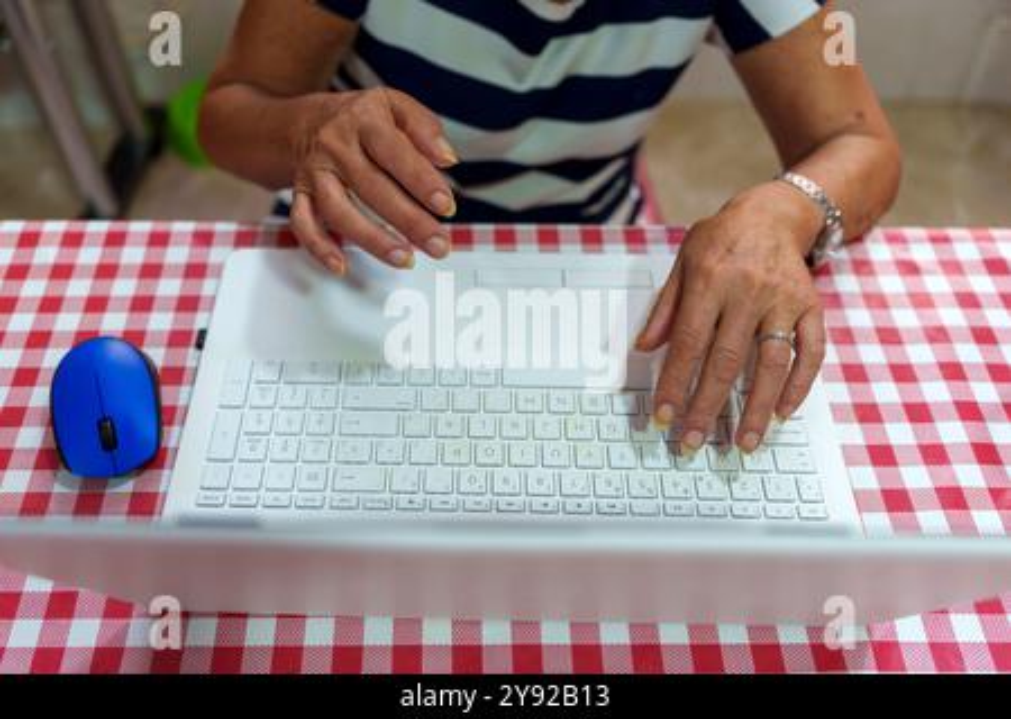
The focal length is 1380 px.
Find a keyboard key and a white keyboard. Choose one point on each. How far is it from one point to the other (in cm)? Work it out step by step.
Keyboard key: at (380, 398), depth: about 80.4 cm
White keyboard: at (481, 450), depth: about 78.4 cm
Gap in the image plane: about 6.6 cm
Depth gap = 80.4 - 78.4 = 2.0 cm
Straight-line distance = sqrt(gap in the image plane^2 + depth gap^2) = sqrt(6.6^2 + 2.0^2) = 6.9 cm
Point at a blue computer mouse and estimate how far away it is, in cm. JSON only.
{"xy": [106, 410], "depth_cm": 77.6}
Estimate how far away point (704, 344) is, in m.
0.806
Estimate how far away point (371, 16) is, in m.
0.909
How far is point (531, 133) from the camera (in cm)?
96.8
